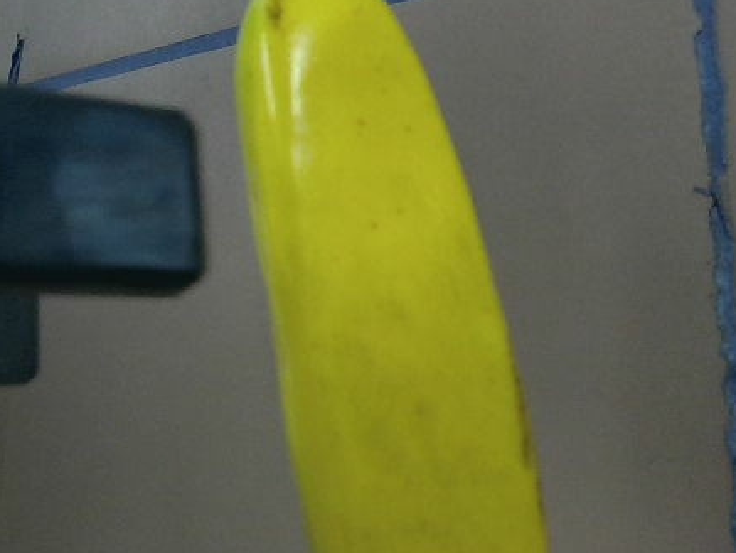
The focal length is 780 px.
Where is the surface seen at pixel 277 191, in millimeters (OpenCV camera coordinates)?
(-14, -13, 121)

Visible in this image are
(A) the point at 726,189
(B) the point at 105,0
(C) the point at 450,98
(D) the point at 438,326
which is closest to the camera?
(D) the point at 438,326

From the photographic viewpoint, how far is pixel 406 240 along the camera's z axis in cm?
11.7

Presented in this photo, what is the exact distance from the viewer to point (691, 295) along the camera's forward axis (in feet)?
0.919

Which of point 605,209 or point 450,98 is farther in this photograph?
point 450,98

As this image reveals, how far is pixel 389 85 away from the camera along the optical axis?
12.5cm

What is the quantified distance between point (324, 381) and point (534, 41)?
247mm

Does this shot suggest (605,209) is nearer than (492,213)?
Yes

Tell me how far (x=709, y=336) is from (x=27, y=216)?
241 mm

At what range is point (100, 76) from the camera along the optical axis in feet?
1.459

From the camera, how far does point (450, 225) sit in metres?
0.120

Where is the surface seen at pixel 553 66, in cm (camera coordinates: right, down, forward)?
(7.5, -8.5, 31.5)

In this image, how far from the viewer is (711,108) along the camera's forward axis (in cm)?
28.4

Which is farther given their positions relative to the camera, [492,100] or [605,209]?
[492,100]

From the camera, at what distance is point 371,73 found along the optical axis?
0.125 meters

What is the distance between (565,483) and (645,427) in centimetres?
3.6

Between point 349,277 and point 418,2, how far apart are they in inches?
10.50

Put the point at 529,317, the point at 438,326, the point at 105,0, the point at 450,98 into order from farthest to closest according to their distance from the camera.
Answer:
the point at 105,0 → the point at 450,98 → the point at 529,317 → the point at 438,326

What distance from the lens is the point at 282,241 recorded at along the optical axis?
0.120 m

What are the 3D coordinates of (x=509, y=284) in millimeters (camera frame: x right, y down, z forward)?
(56, 3, 312)

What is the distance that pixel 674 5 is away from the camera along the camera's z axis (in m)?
0.295

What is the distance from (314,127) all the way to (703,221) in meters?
0.206

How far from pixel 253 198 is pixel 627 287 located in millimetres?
200
